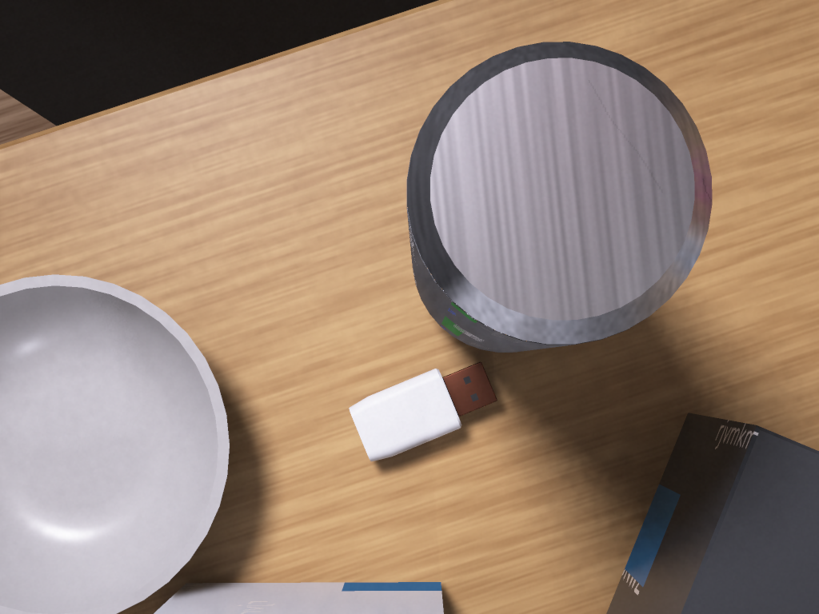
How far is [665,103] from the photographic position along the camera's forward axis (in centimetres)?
18.9

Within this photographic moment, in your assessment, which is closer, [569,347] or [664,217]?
[664,217]

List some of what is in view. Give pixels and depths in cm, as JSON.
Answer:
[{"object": "bowl", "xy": [101, 447], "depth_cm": 31.6}]

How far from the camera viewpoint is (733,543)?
0.251m

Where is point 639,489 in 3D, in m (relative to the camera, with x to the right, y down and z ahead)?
(0.066, 0.052, 0.318)

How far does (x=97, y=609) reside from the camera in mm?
292

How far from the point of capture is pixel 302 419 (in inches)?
12.60

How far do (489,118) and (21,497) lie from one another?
19.8cm

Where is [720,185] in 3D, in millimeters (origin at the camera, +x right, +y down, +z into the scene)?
(90, -36, 322)

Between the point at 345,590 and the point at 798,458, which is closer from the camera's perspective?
the point at 798,458

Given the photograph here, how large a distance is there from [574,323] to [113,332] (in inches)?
6.58

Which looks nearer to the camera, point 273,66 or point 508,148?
point 508,148

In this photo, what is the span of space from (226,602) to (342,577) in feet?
0.129

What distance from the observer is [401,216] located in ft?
1.059

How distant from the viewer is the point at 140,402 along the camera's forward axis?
0.317 metres

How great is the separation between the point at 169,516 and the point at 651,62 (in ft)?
0.624

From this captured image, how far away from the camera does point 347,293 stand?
322 millimetres

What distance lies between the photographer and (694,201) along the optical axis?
7.39 inches
